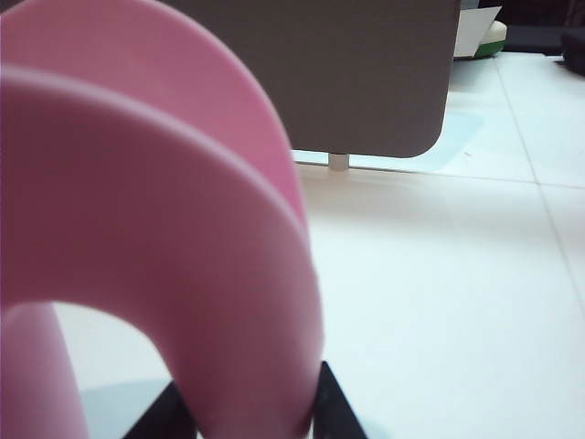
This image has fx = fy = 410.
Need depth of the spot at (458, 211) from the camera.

About 15.2 in.

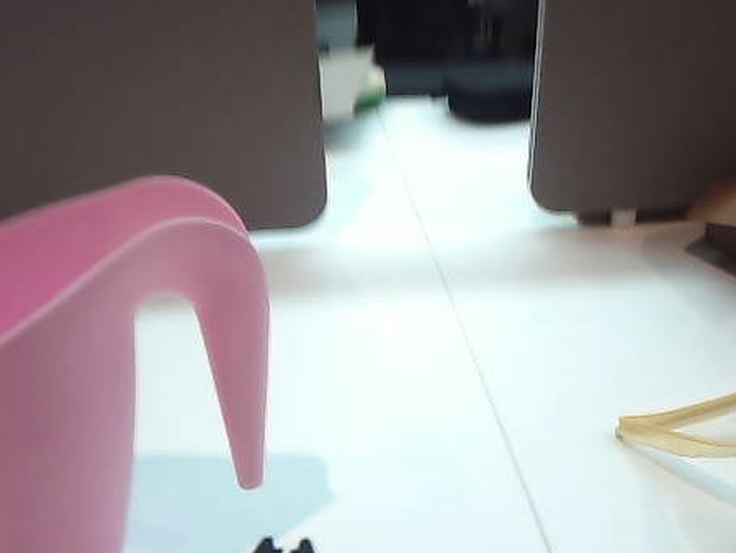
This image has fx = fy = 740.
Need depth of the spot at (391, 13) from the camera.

About 107.5 in.

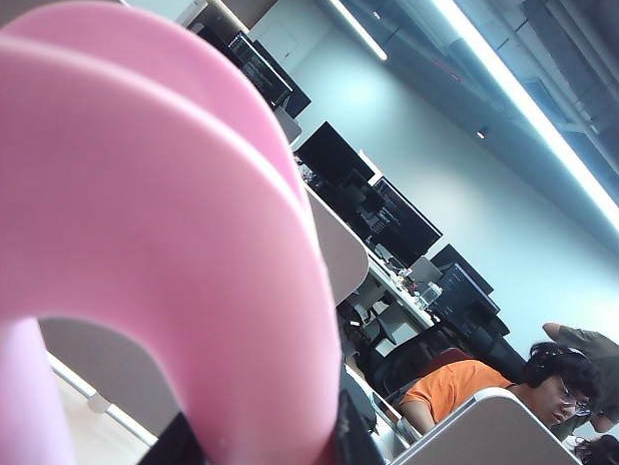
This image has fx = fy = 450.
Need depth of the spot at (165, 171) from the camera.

About 2.5 in.

